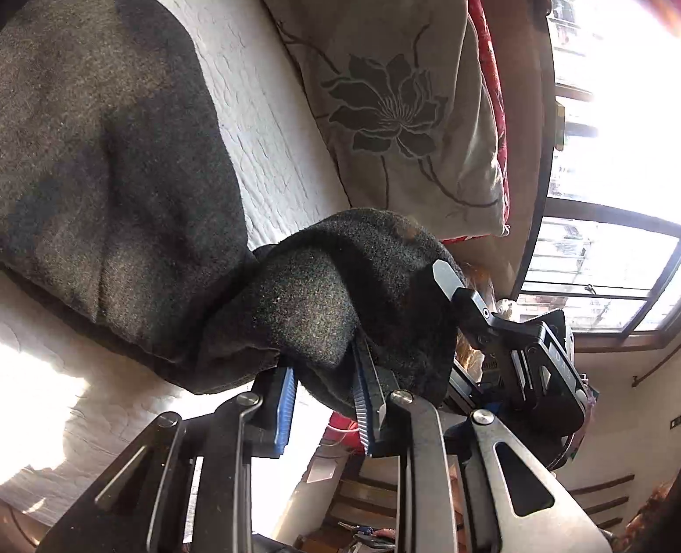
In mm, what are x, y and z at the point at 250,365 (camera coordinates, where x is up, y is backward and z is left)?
(-41, -115, 41)

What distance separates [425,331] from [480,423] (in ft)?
0.226

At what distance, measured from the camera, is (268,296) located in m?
0.104

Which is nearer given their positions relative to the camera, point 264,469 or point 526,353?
point 526,353

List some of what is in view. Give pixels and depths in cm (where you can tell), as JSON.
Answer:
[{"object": "white quilted bed", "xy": [267, 121], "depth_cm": 22.8}, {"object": "bright window", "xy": [600, 165]}]

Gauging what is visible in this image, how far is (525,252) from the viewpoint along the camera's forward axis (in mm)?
870

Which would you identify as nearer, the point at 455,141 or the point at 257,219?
the point at 257,219

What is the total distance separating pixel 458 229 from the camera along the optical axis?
439mm

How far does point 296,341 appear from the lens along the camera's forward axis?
3.88 inches

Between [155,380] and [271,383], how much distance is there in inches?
5.02

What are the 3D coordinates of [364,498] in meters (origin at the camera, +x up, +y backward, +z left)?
(-1.841, -1.680, -0.234)

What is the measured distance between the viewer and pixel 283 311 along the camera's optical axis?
10.1 centimetres

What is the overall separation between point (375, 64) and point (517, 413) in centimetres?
38.0

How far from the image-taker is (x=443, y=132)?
0.315 meters

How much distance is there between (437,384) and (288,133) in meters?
0.275

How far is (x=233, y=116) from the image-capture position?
187 mm

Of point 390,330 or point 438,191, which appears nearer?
point 390,330

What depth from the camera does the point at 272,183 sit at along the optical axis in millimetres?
249
